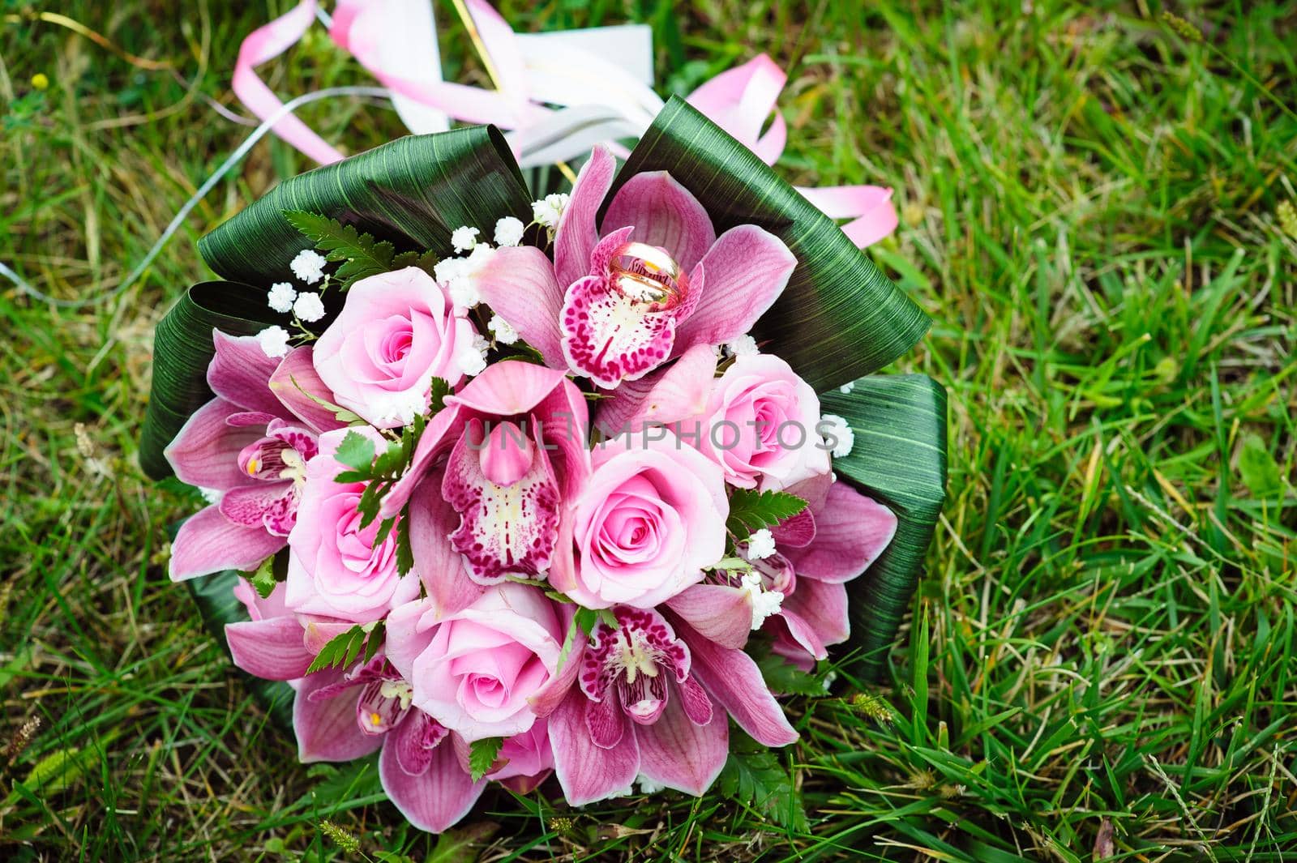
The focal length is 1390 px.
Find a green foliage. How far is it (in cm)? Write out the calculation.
Location: (827, 272)
Endpoints: (658, 114), (888, 361)
Size in pixels = sqrt((888 - 658)^2 + (361 - 114)^2) = 338 px
Actual size: about 10.1 cm
Depth = focal length * actual size / size in pixels = 1390 * 10.1 / 338 = 41.5 cm
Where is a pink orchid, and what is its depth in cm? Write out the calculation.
Location: (633, 279)
Endpoints: (483, 296), (794, 258)
Size in pixels = sqrt((794 - 483)^2 + (296 - 258)^2) = 313 px
Actual size: about 9.0 cm
Depth = focal length * actual size / size in pixels = 1390 * 9.0 / 313 = 40.0 cm
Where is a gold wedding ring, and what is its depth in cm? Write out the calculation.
Location: (650, 274)
Endpoints: (611, 257), (685, 289)
Size in pixels = sqrt((685 - 611)^2 + (289 - 257)^2) = 81 px
Actual size: about 2.3 cm
Depth = focal length * actual size / size in pixels = 1390 * 2.3 / 81 = 39.5 cm
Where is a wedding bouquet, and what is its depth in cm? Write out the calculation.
Location: (544, 456)
Endpoints: (142, 456), (939, 463)
Size in pixels = sqrt((939 - 142)^2 + (463 - 456)^2) = 797 px
Actual size: about 23.2 cm
Depth = focal length * actual size / size in pixels = 1390 * 23.2 / 797 = 40.5 cm
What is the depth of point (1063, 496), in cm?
52.1
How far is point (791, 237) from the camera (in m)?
0.412
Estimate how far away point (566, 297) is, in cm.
39.2
